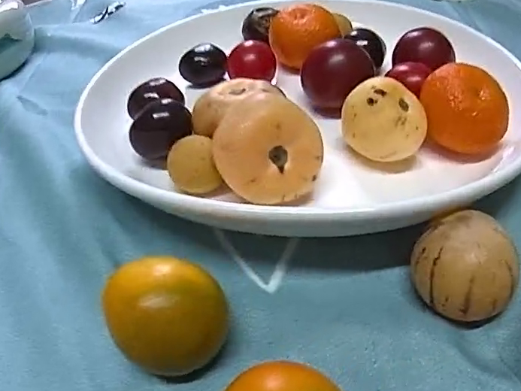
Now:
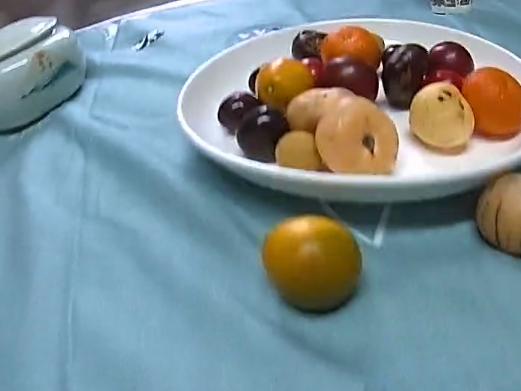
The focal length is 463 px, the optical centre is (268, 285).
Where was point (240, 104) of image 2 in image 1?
[155, 93]
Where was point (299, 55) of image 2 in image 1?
[247, 35]
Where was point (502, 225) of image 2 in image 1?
[440, 282]
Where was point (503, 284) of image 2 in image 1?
[426, 363]
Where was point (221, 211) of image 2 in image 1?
[98, 227]
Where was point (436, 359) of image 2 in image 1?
out of view
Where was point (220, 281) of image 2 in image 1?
[72, 319]
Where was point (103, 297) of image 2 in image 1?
out of view
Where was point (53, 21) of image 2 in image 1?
out of view
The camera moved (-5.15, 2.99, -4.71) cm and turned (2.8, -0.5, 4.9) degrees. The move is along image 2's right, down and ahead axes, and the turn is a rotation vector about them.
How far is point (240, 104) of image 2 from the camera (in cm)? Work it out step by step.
In image 1: (155, 93)
Lens distortion: too large to triangulate
Depth ≈ 28.4 cm
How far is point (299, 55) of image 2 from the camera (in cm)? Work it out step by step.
In image 1: (247, 35)
Lens distortion: too large to triangulate
Depth ≈ 34.9 cm
